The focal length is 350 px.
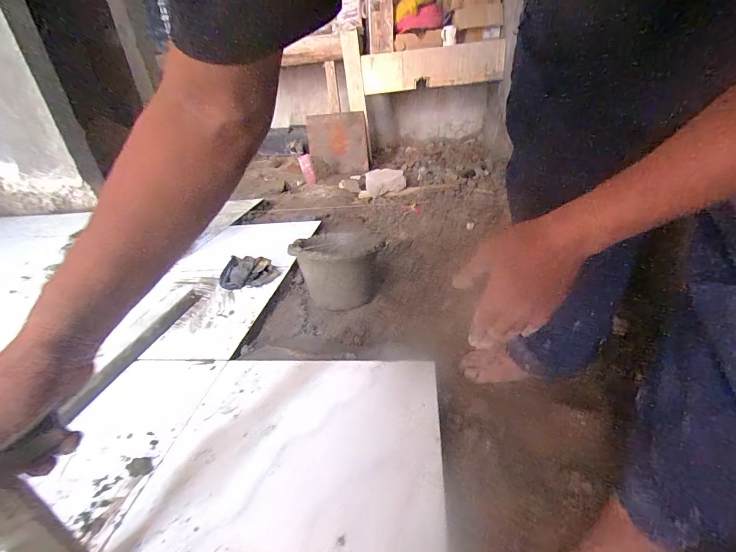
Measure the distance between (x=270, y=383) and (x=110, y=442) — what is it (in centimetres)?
25.0

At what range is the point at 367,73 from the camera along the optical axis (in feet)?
8.265

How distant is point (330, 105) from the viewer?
2537 mm

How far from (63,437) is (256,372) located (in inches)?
15.39

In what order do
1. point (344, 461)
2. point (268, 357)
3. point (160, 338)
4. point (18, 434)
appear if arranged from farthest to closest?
point (160, 338) > point (268, 357) > point (344, 461) > point (18, 434)

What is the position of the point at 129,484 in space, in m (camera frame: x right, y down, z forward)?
(-0.329, 0.288, 0.478)

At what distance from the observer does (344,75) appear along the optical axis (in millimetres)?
2549

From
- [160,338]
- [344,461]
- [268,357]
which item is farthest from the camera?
[160,338]

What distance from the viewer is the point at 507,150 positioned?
2.487 metres

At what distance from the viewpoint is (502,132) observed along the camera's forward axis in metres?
2.567

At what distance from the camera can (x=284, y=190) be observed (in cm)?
214.6

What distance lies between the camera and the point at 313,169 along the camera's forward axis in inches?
93.06

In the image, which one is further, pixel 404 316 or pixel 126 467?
pixel 404 316

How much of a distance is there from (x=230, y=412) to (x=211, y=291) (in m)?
0.514

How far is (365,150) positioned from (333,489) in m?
2.551

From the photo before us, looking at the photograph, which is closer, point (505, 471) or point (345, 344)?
point (505, 471)

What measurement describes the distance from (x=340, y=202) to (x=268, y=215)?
0.439 metres

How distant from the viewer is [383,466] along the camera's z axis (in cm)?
45.7

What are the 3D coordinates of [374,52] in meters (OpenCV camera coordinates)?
(0.049, -1.606, 2.487)

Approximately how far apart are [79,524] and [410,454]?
0.428 metres

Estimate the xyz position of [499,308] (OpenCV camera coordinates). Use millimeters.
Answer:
(133, 33, 353)

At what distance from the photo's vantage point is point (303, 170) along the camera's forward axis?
232.2 cm

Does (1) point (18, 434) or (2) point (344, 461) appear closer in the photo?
(1) point (18, 434)
